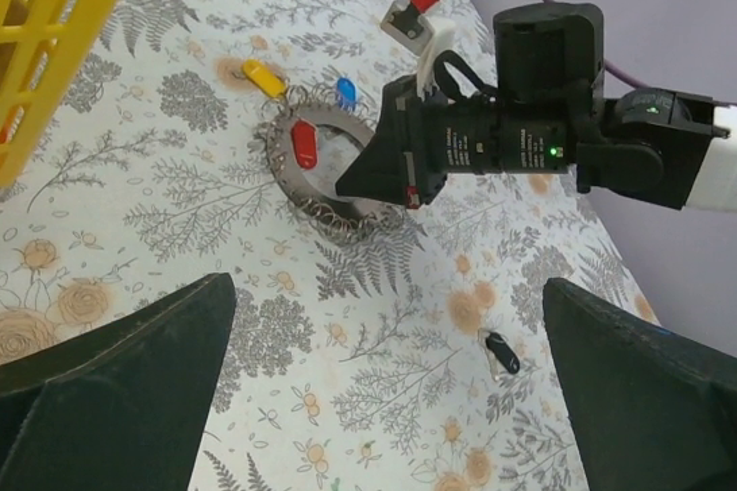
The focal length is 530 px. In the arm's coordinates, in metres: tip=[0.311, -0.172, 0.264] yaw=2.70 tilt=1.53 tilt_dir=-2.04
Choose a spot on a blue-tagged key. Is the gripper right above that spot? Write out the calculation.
Blue-tagged key: pixel (346, 93)
Where the gripper would land: (143, 455)
Error right in the image ≈ 0.099 m
Error up in the image ≈ 0.373 m
Image right, in the arm's axes = (cos(yaw), sin(yaw)) = (cos(2.70), sin(2.70)) = (-0.904, 0.427)
Image up, in the arm's axes = (-sin(yaw), cos(yaw)) = (-0.427, -0.904)
Move = error right · image right + error up · image up = 0.099 · (-0.904, 0.427) + 0.373 · (-0.427, -0.904) = (-0.249, -0.295) m
Goal = tip + move = (0.311, -0.172) + (-0.249, -0.295) = (0.062, -0.467) m
Distance to move = √((-0.249)² + (-0.295)²) = 0.386 m
Lined up (within 0.02 m)? 0.386 ≥ 0.02, so no
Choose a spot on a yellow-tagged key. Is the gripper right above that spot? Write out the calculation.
Yellow-tagged key: pixel (257, 70)
Where the gripper would land: (143, 455)
Error right in the image ≈ 0.002 m
Error up in the image ≈ 0.336 m
Image right, in the arm's axes = (cos(yaw), sin(yaw)) = (cos(2.70), sin(2.70)) = (-0.904, 0.427)
Image up, in the arm's axes = (-sin(yaw), cos(yaw)) = (-0.427, -0.904)
Move = error right · image right + error up · image up = 0.002 · (-0.904, 0.427) + 0.336 · (-0.427, -0.904) = (-0.145, -0.303) m
Goal = tip + move = (0.311, -0.172) + (-0.145, -0.303) = (0.166, -0.475) m
Distance to move = √((-0.145)² + (-0.303)²) = 0.336 m
Lined up (within 0.02 m)? 0.336 ≥ 0.02, so no
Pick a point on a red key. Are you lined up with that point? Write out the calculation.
Red key: pixel (304, 136)
Where the gripper would land: (143, 455)
Error right in the image ≈ 0.059 m
Error up in the image ≈ 0.284 m
Image right, in the arm's axes = (cos(yaw), sin(yaw)) = (cos(2.70), sin(2.70)) = (-0.904, 0.427)
Image up, in the arm's axes = (-sin(yaw), cos(yaw)) = (-0.427, -0.904)
Move = error right · image right + error up · image up = 0.059 · (-0.904, 0.427) + 0.284 · (-0.427, -0.904) = (-0.175, -0.232) m
Goal = tip + move = (0.311, -0.172) + (-0.175, -0.232) = (0.136, -0.404) m
Distance to move = √((-0.175)² + (-0.232)²) = 0.291 m
Lined up (within 0.02 m)? 0.291 ≥ 0.02, so no
